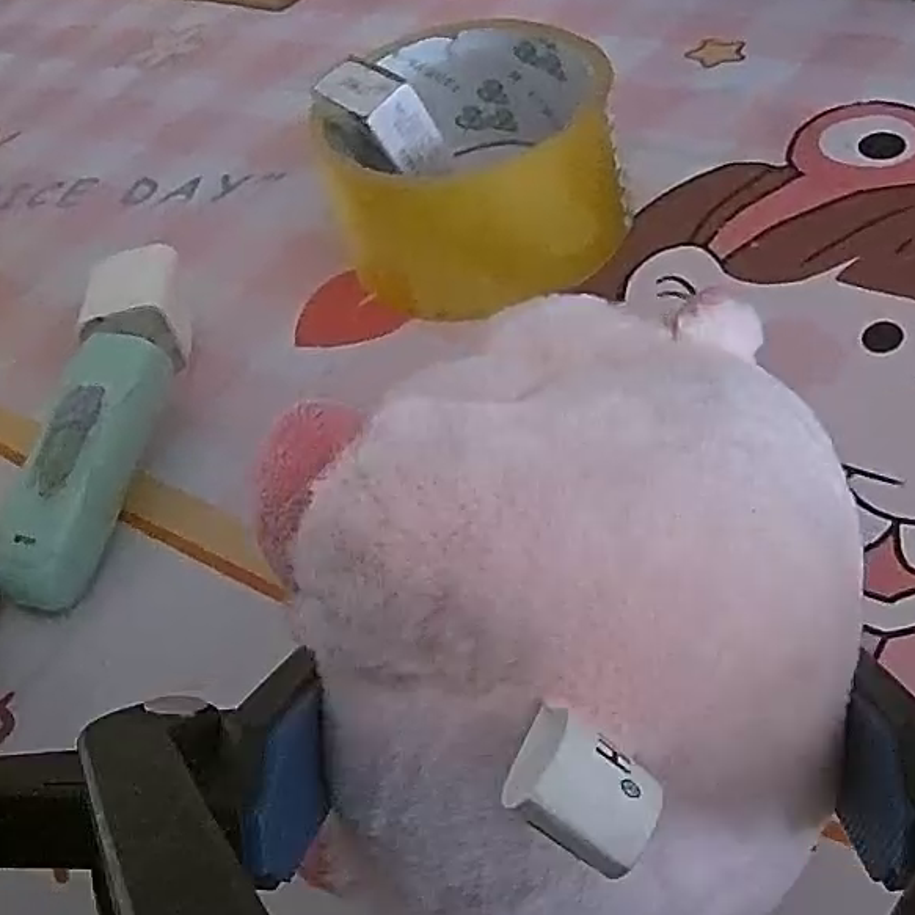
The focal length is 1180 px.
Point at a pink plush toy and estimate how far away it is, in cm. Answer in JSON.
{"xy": [589, 575], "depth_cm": 10.3}
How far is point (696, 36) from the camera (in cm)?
39.8
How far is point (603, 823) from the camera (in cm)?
9.6
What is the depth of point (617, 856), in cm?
9.6
